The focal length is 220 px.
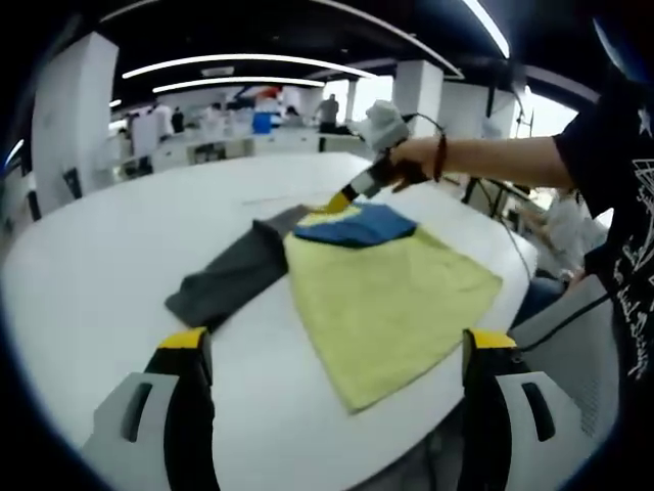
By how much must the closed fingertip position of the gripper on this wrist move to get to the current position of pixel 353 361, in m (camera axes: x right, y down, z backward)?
(0.022, 0.079, -0.081)

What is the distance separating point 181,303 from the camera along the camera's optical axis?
22.4cm

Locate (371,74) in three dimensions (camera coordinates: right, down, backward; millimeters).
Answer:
(1028, -4705, -4762)

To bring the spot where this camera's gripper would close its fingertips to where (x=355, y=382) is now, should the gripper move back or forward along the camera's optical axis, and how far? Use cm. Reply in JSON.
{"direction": "forward", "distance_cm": 5.9}

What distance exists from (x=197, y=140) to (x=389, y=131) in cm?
234.3

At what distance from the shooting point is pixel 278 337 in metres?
0.22

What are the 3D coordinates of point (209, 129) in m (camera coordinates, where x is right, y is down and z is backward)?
(-1.325, -1.171, -1.793)

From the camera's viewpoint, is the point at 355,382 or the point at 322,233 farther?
the point at 322,233

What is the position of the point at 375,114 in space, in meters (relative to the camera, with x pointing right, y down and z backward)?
(0.059, -0.185, -0.276)

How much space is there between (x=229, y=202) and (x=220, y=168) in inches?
16.72

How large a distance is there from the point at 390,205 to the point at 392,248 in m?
0.24

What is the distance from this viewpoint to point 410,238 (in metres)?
0.45

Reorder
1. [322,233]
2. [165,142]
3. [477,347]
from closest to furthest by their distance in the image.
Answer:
[477,347]
[322,233]
[165,142]

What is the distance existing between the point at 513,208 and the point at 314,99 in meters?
6.39

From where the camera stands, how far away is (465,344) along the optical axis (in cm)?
8.9

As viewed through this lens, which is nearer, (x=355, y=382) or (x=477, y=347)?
(x=477, y=347)

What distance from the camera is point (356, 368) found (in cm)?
19.8

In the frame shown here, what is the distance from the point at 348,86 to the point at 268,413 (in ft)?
23.36

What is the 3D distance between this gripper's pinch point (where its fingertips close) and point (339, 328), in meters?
0.13

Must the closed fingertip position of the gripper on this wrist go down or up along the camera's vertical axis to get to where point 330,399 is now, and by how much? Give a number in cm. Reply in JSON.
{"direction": "down", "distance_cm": 10.1}

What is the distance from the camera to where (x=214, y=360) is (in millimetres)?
178

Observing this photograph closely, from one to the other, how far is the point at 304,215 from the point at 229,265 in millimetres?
222

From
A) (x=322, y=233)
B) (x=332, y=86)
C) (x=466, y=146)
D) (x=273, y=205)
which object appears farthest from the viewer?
(x=332, y=86)

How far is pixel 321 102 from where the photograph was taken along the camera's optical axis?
14.670ft

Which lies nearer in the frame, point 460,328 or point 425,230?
point 460,328

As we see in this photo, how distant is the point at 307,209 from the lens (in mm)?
504

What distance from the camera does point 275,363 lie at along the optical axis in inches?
7.57
